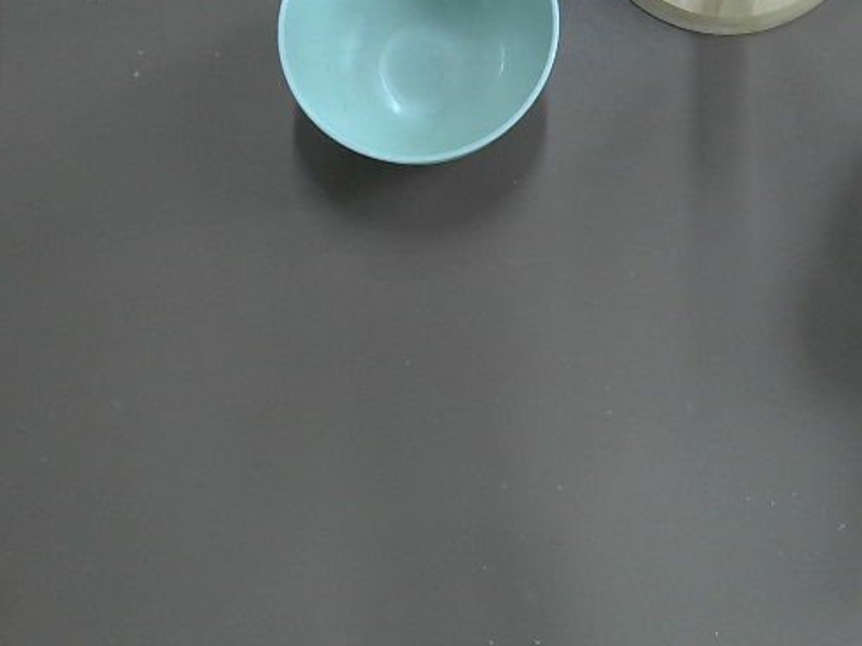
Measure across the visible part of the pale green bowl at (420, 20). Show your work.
True size ≈ 13.3 cm
Edge pixels: (279, 28), (558, 28)
Apparent size = 558 − 279 = 279 px
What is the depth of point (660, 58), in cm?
43.0
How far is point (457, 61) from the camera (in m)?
0.429
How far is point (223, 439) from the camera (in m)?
0.414
